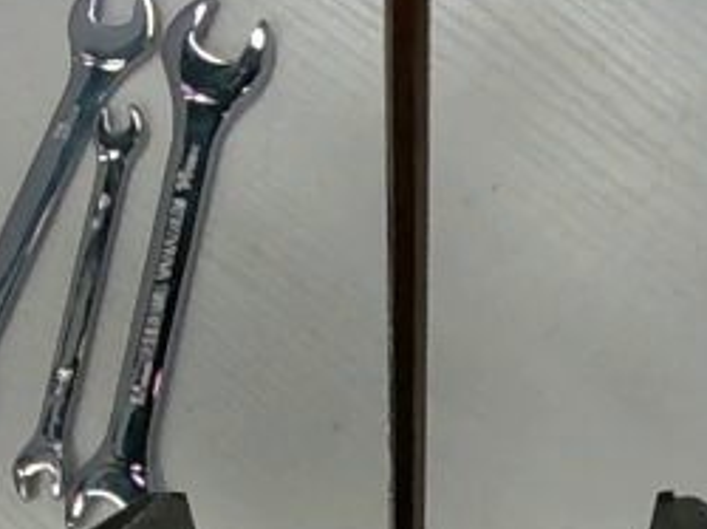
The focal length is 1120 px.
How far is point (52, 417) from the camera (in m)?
0.296
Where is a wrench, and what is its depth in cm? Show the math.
Position in the image: (213, 86)
Edges: (101, 500), (216, 57)
Size in the image = √((216 − 101)² + (500 − 57)²) = 458 px
True size ≈ 12.2 cm
Distance from the camera = focal length × true size / size in the image = 1120 × 12.2 / 458 = 29.8 cm
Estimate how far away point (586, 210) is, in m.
0.288
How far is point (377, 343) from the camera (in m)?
0.291
